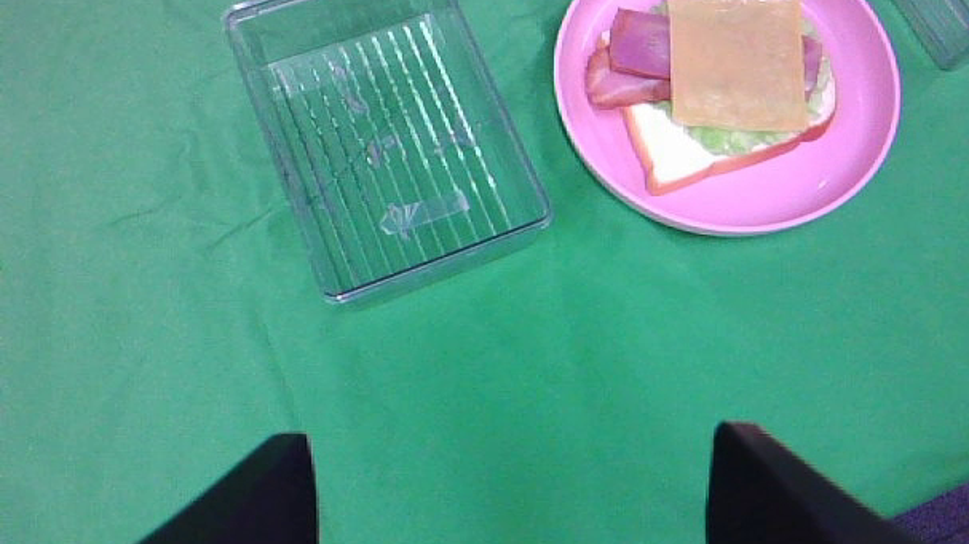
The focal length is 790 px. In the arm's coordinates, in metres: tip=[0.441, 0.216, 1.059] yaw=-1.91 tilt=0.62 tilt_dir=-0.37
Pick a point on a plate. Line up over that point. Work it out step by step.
Plate: at (795, 187)
Spot straight below the gripper: (476, 483)
Gap right in the picture ≈ 0.193 m
Gap up in the picture ≈ 0.180 m
Picture right, in the arm's axes = (cos(yaw), sin(yaw)) = (cos(-1.91), sin(-1.91)) = (-0.333, -0.943)
Picture up, in the arm's axes = (-sin(yaw), cos(yaw)) = (0.943, -0.333)
Move = gap right * picture right + gap up * picture up = 0.193 * (-0.333, -0.943) + 0.180 * (0.943, -0.333) = (0.105, -0.242) m
New position = tip + move = (0.441, 0.216) + (0.105, -0.242) = (0.546, -0.026) m
Distance to move = sqrt(0.105^2 + (-0.242)^2) = 0.264 m
Lined up to begin with (within 0.02 m)? 0.264 >= 0.02, so no
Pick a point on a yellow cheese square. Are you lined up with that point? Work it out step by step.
Yellow cheese square: at (736, 47)
Spot straight below the gripper: (476, 483)
Gap right in the picture ≈ 0.152 m
Gap up in the picture ≈ 0.260 m
Picture right, in the arm's axes = (cos(yaw), sin(yaw)) = (cos(-1.91), sin(-1.91)) = (-0.333, -0.943)
Picture up, in the arm's axes = (-sin(yaw), cos(yaw)) = (0.943, -0.333)
Move = gap right * picture right + gap up * picture up = 0.152 * (-0.333, -0.943) + 0.260 * (0.943, -0.333) = (0.195, -0.230) m
New position = tip + move = (0.441, 0.216) + (0.195, -0.230) = (0.636, -0.014) m
Distance to move = sqrt(0.195^2 + (-0.230)^2) = 0.302 m
Lined up (within 0.02 m)? 0.302 >= 0.02, so no
